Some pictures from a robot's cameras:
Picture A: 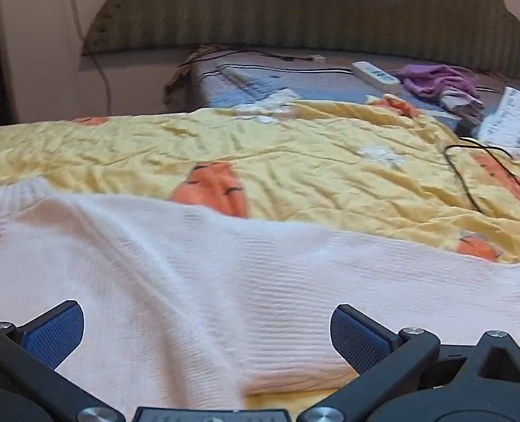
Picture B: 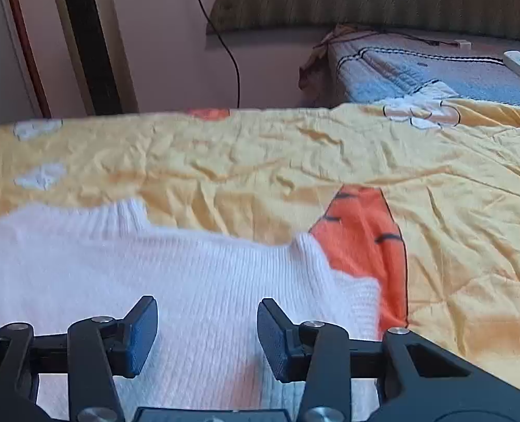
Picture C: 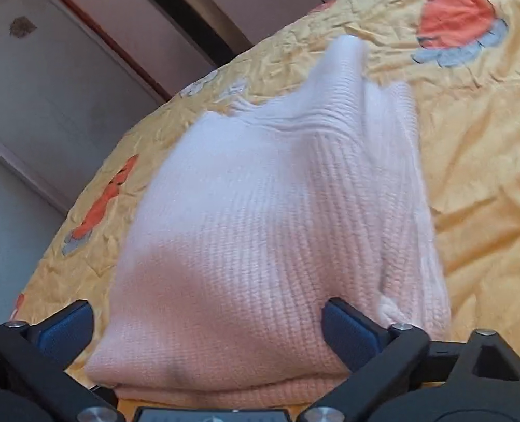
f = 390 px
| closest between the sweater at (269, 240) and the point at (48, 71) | the sweater at (269, 240) |
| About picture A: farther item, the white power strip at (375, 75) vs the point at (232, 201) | the white power strip at (375, 75) |
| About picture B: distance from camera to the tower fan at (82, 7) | 71 centimeters |
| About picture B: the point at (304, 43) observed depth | 115 centimeters |
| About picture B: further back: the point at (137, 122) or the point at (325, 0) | the point at (325, 0) |
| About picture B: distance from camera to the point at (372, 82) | 69 centimeters |
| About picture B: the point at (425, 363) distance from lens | 8 centimeters |
